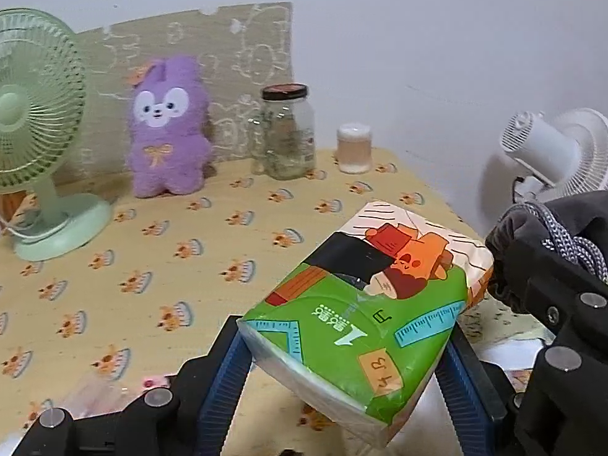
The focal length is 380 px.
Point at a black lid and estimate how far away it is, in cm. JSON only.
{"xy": [278, 90], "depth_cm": 53.9}
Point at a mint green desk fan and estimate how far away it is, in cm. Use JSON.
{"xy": [24, 110], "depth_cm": 29.3}
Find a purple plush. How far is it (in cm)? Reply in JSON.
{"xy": [168, 152], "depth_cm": 52.1}
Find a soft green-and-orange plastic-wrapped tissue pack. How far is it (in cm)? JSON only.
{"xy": [354, 328], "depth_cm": 10.3}
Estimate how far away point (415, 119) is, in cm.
73.8
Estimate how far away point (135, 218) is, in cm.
49.3
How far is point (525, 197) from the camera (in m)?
0.713
